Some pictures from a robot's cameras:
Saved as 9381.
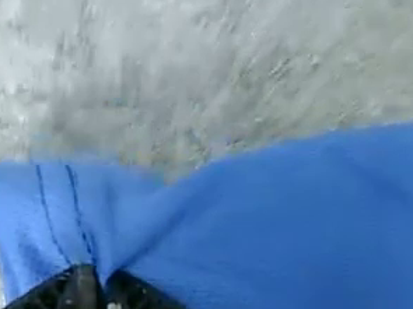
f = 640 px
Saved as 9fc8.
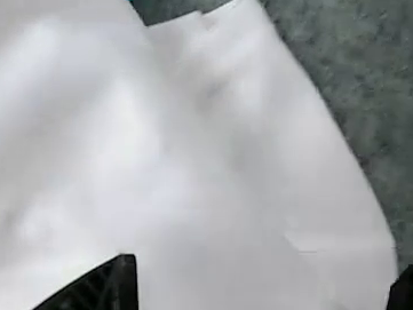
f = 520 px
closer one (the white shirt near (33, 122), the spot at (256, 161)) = The white shirt near (33, 122)
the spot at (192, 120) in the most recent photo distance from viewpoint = 7 inches
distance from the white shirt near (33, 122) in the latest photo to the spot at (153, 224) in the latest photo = 2 inches
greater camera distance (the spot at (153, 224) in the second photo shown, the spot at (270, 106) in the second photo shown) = The spot at (270, 106) in the second photo shown
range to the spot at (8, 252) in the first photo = 6 inches
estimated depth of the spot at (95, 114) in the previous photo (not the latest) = 6 inches
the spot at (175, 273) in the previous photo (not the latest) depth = 6 inches
